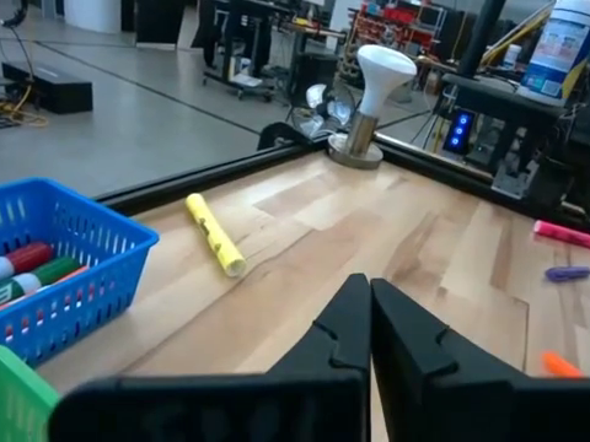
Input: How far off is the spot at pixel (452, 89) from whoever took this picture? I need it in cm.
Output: 97.9 cm
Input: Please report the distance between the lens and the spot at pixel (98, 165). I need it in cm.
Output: 226.7 cm
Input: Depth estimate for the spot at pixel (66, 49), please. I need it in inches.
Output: 167.8 in
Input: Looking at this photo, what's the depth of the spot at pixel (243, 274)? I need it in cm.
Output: 34.3 cm
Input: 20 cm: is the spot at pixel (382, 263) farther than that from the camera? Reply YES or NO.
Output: YES
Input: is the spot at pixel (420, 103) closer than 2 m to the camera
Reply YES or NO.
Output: NO
